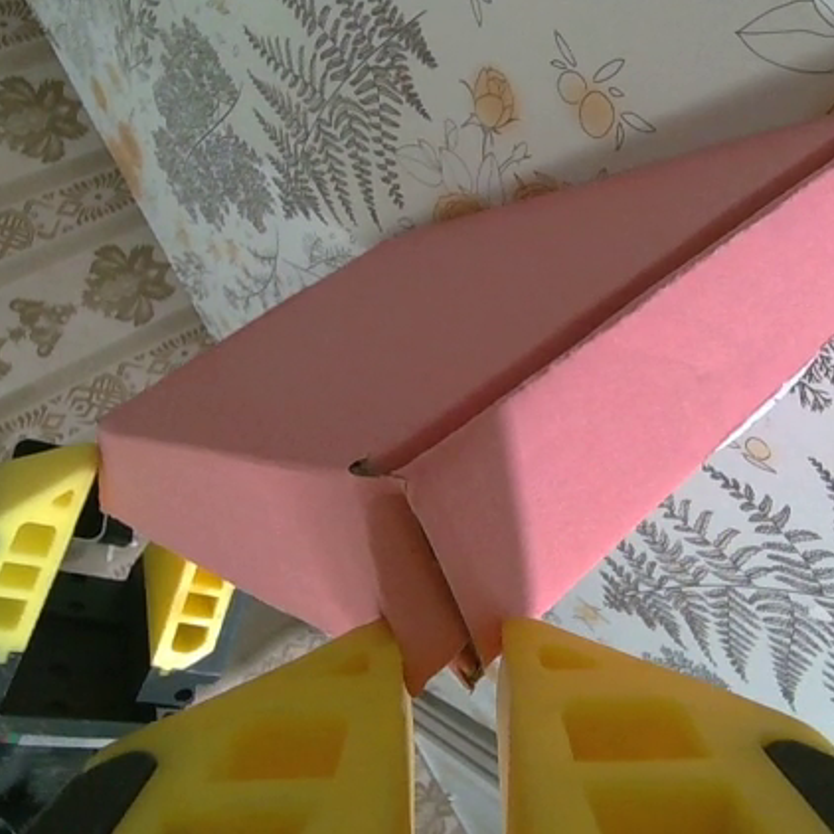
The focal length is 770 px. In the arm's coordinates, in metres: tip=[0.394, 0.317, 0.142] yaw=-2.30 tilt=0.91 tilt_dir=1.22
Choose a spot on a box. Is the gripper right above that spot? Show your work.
Box: at (542, 370)
Where the gripper would land: (571, 567)
Gap right in the image ≈ -0.016 m
Gap up in the image ≈ 0.019 m
Image right, in the arm's axes = (cos(yaw), sin(yaw)) = (cos(-2.30), sin(-2.30)) = (-0.666, -0.746)
Image up, in the arm's axes = (-sin(yaw), cos(yaw)) = (0.746, -0.666)
Move = gap right × image right + gap up × image up = -0.016 × (-0.666, -0.746) + 0.019 × (0.746, -0.666) = (0.025, -0.001) m
Goal = tip + move = (0.394, 0.317) + (0.025, -0.001) = (0.419, 0.316) m
Distance to move = √(0.025² + (-0.001)²) = 0.025 m
Lined up (within 0.02 m)? 0.025 ≥ 0.02, so no
